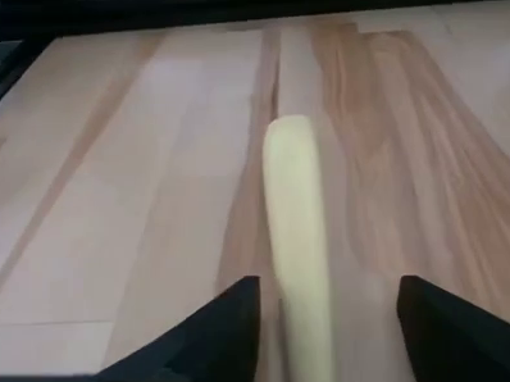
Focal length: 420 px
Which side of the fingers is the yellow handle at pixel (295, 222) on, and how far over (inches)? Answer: That's 0.4 inches left.
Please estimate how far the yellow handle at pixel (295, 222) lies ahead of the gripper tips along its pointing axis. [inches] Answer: Still 0.3 inches.
